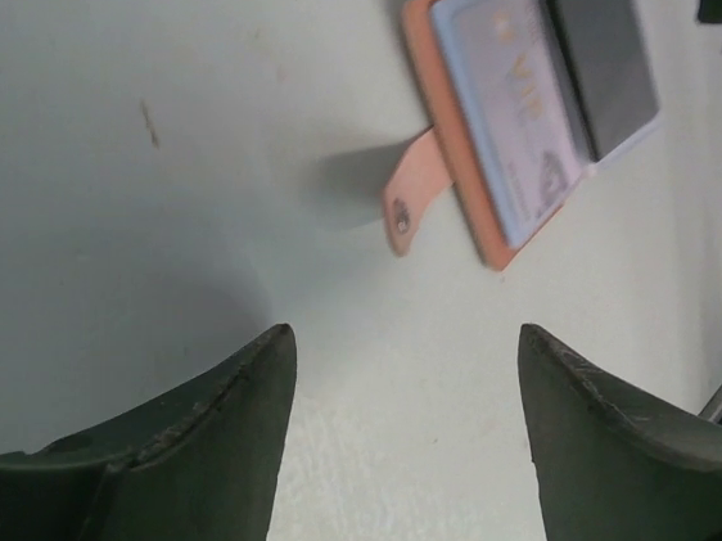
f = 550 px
The approach depth from the fingertips to the pale grey credit card at column 490, row 23 is about 11.9 centimeters.
To be in line with the pale grey credit card at column 490, row 23, the fingertips should slide 3.1 centimeters right.
